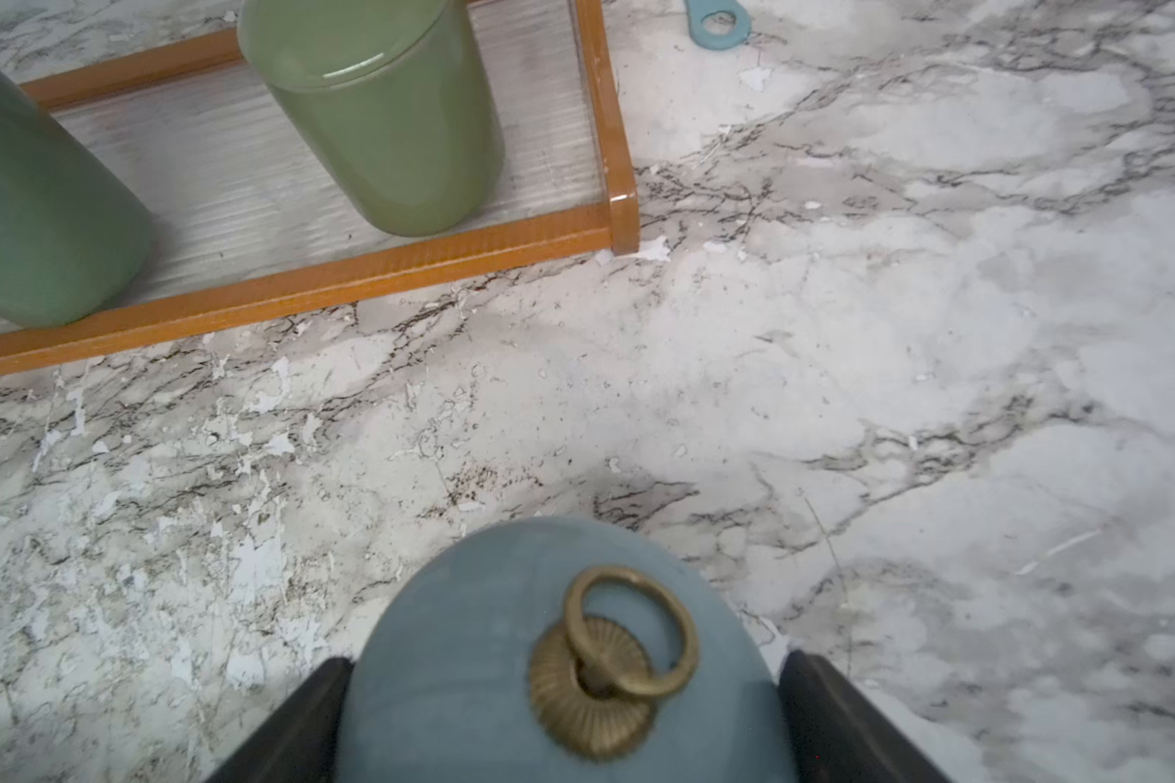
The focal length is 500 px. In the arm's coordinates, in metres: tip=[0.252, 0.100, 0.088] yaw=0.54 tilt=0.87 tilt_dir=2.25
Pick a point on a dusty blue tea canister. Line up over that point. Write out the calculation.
Dusty blue tea canister: pixel (484, 735)
Going straight down, the gripper lands at: (562, 690)
Error right in the image ≈ -0.008 m
Error up in the image ≈ -0.003 m
Image right, in the arm's axes = (cos(yaw), sin(yaw)) = (cos(0.54), sin(0.54)) = (0.858, 0.514)
Image up, in the arm's axes = (-sin(yaw), cos(yaw)) = (-0.514, 0.858)
Move = error right · image right + error up · image up = -0.008 · (0.858, 0.514) + (-0.003) · (-0.514, 0.858) = (-0.005, -0.007) m
New position = tip + move = (0.252, 0.100) + (-0.005, -0.007) = (0.247, 0.093) m
Distance to move = √((-0.005)² + (-0.007)²) = 0.009 m
Lined up before the move (within 0.02 m)? 0.009 < 0.02, so yes
